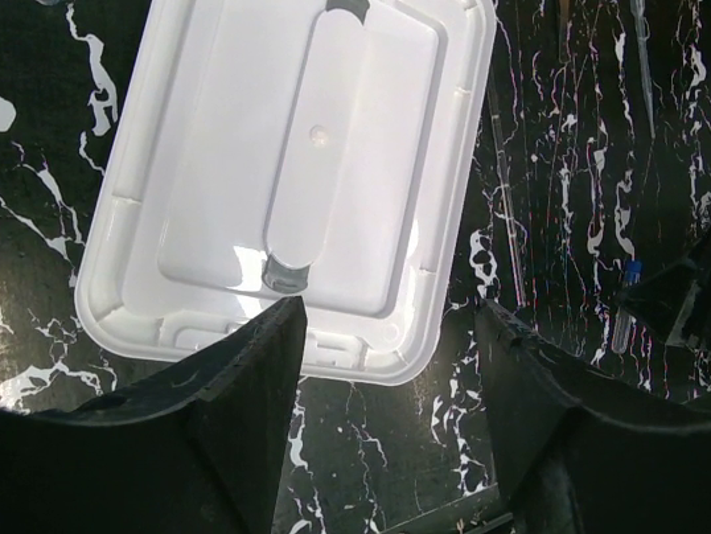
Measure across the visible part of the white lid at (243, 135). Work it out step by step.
Actual size: about 21.8 cm
Opposite edges: (123, 113), (467, 178)
Size in the image = sqrt((467 - 123)^2 + (178 - 113)^2) = 350 px
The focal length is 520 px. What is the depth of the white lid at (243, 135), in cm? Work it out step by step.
Depth = focal length * actual size / size in the image = 520 * 21.8 / 350 = 32.4 cm
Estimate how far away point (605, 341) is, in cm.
46.9
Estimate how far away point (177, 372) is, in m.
0.09
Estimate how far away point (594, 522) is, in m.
0.07
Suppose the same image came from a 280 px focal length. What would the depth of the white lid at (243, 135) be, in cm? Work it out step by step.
Depth = focal length * actual size / size in the image = 280 * 21.8 / 350 = 17.4 cm
